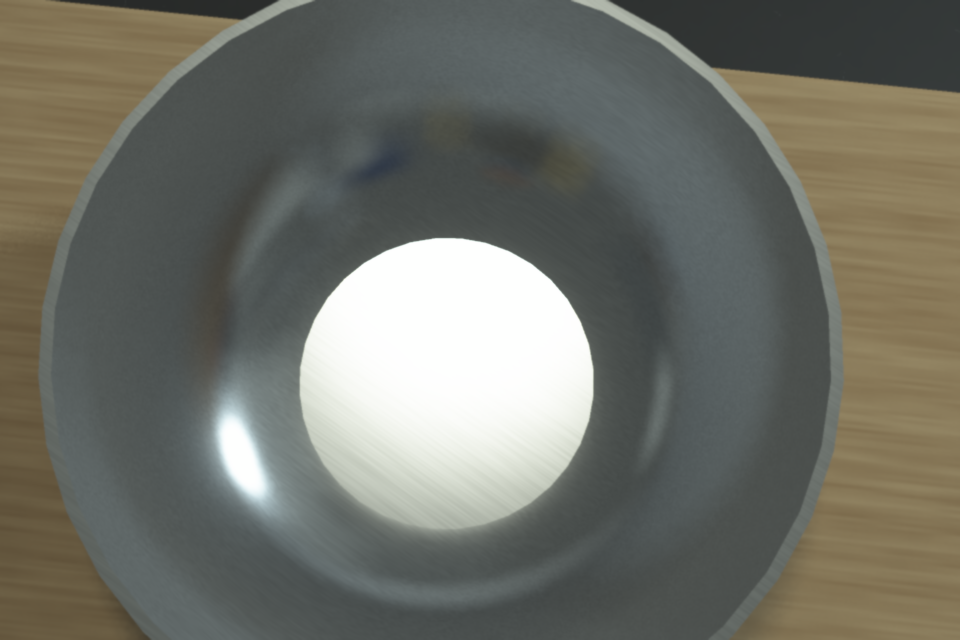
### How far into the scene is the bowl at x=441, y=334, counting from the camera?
Around 44.3 cm

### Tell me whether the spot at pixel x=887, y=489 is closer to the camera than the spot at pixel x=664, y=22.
Yes

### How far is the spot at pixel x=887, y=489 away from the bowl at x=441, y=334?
Around 12.7 cm

